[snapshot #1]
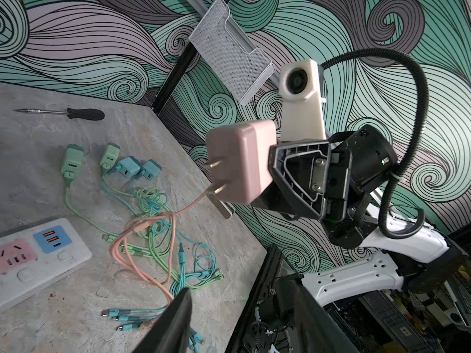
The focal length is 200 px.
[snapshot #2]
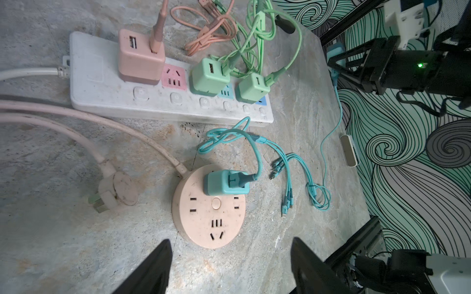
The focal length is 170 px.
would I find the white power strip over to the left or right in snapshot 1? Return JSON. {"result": "left"}
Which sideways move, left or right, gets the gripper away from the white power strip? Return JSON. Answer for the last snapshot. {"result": "right"}
